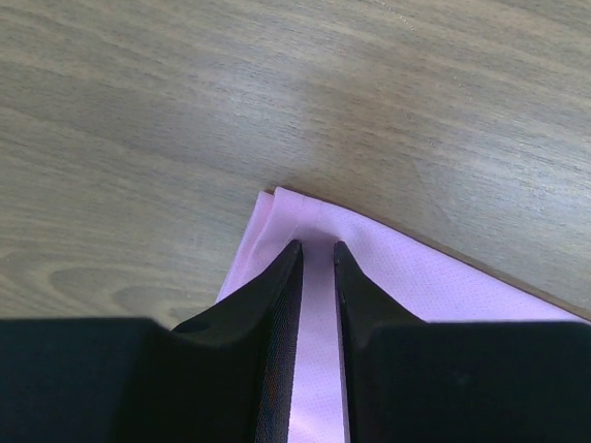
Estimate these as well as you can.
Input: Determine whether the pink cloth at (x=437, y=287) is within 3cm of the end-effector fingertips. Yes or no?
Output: no
